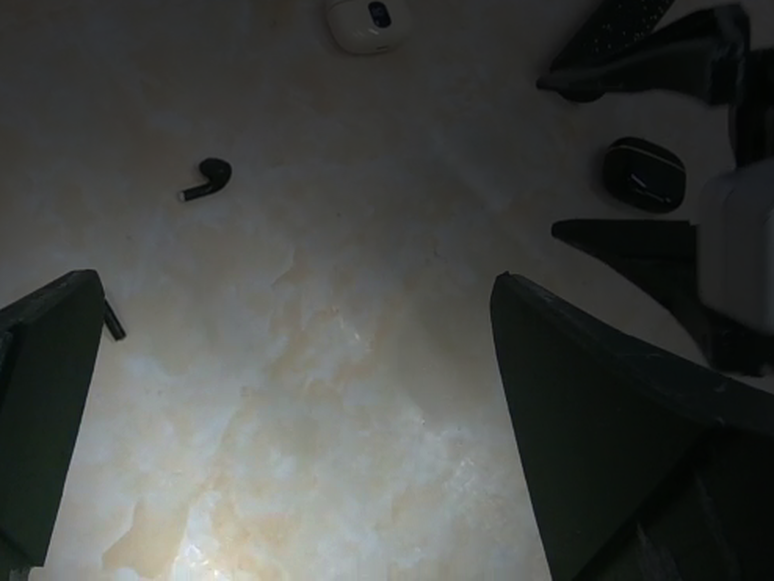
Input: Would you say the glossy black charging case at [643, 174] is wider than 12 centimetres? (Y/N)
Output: N.
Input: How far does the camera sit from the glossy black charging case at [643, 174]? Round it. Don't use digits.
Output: Forty-two centimetres.
